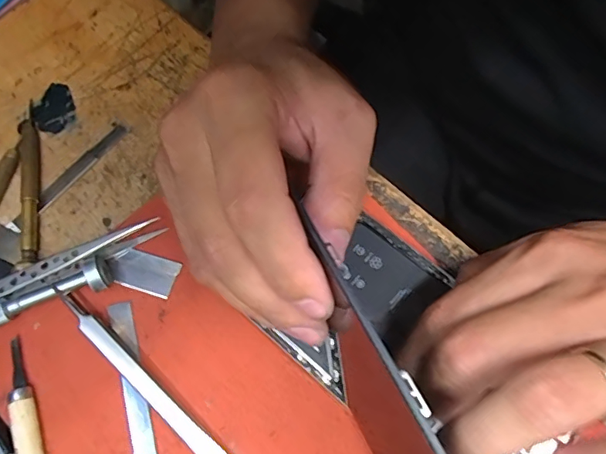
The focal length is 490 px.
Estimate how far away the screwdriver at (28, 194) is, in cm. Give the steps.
Edge pixels: (29, 105), (32, 263)
Physical span across the view ≈ 8.7 cm
Span in pixels = √((32 - 29)² + (263 - 105)²) = 158 px
Distance = focal length · physical span / span in pixels = 490 · 8.7 / 158 = 27.0 cm
